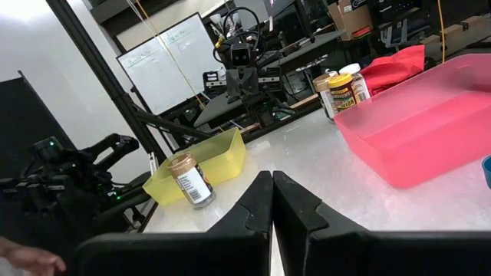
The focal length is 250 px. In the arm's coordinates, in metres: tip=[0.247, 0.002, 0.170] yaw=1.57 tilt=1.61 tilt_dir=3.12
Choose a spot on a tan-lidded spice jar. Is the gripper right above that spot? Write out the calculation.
Tan-lidded spice jar: pixel (195, 186)
Where the gripper would land: below the image
Gap right in the image ≈ -0.197 m
Gap up in the image ≈ 0.358 m
Image right, in the arm's axes = (cos(yaw), sin(yaw)) = (cos(1.57), sin(1.57)) = (0.001, 1.000)
Image up, in the arm's axes = (-sin(yaw), cos(yaw)) = (-1.000, 0.001)
Move = gap right * image right + gap up * image up = -0.197 * (0.001, 1.000) + 0.358 * (-1.000, 0.001) = (-0.358, -0.197) m
Target = tip + move = (0.247, 0.002) + (-0.358, -0.197) = (-0.111, -0.195) m
Distance to move = sqrt((-0.358)^2 + (-0.197)^2) = 0.409 m
Lined up (within 0.02 m)? 0.409 >= 0.02, so no
